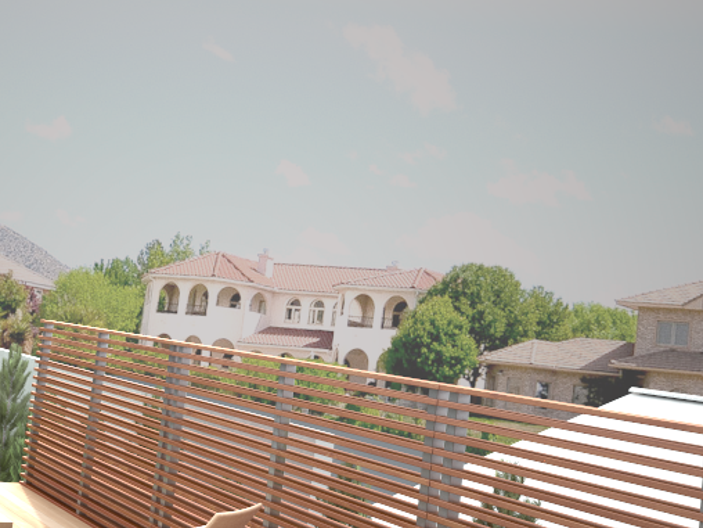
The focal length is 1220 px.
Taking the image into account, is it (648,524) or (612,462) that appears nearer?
(648,524)

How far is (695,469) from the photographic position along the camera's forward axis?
5.20m

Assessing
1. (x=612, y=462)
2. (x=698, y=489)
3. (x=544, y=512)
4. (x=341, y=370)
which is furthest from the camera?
(x=612, y=462)

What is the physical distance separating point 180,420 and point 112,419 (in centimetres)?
154

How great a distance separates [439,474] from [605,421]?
10387mm

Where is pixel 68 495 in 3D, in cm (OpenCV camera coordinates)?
(-274, 224, 1178)

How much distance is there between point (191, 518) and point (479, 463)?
11.5 feet

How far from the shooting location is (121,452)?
1066 centimetres

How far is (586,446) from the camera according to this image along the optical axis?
5.74 meters

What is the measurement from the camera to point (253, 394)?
336 inches

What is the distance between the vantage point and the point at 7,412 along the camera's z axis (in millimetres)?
16608

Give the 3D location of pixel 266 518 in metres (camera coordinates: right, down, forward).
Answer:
(-0.57, 1.68, 8.18)

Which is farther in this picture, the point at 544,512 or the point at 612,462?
the point at 612,462

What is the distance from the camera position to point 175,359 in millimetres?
9928

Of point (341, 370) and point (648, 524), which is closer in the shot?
point (648, 524)

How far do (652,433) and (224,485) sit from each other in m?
8.55

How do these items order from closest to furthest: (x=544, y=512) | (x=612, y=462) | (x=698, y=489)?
(x=698, y=489) < (x=544, y=512) < (x=612, y=462)

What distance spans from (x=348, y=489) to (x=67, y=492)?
5.01 metres

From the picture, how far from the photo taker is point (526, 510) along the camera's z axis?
6.03m

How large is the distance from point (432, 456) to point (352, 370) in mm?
921

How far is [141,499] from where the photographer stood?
9.99 metres

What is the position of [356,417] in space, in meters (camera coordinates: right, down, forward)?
(0.02, 0.91, 7.39)

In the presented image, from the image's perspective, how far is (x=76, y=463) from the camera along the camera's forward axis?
11535 mm
